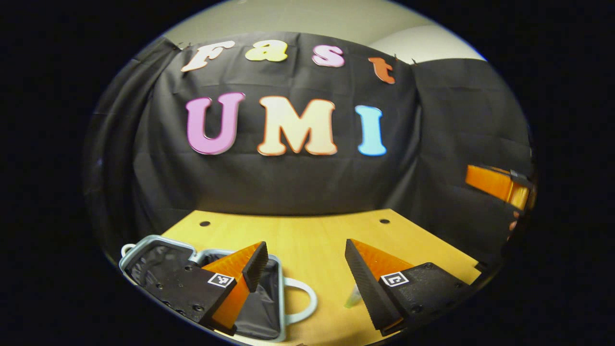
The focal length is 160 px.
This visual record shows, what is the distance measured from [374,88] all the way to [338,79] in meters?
0.211

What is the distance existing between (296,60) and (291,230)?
0.911 metres

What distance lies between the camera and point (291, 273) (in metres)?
0.335

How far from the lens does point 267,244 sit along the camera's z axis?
468 millimetres

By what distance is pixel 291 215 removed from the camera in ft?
2.342

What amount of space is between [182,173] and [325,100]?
0.809 meters

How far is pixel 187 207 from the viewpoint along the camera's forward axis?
633 millimetres

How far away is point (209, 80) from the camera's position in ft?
1.657

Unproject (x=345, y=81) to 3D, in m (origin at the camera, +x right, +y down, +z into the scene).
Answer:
(0.197, -0.549, 0.633)

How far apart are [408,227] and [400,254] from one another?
0.224m

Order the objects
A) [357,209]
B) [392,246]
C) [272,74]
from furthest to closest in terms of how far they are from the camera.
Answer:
[357,209], [272,74], [392,246]

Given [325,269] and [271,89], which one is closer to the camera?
[325,269]

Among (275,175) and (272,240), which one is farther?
(275,175)

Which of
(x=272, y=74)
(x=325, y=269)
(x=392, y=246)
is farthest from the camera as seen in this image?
(x=272, y=74)

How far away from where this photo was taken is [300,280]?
0.999 ft

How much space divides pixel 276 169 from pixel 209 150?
1.070 ft

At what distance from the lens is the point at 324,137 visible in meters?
0.658

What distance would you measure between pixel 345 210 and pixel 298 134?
476 millimetres

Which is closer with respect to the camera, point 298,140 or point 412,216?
point 298,140

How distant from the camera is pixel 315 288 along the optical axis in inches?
10.98

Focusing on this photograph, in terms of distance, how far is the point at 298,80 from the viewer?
596 mm

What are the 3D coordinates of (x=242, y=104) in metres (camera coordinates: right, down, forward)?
(-0.281, -0.352, 0.563)

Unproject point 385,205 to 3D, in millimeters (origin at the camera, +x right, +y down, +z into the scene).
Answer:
(454, 196, 795)
